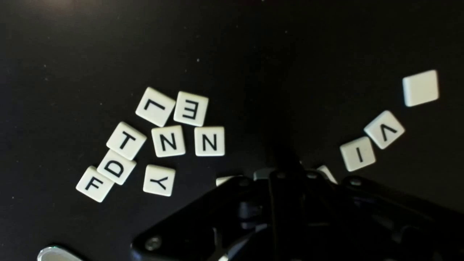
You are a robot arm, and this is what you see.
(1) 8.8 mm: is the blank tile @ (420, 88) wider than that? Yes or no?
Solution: yes
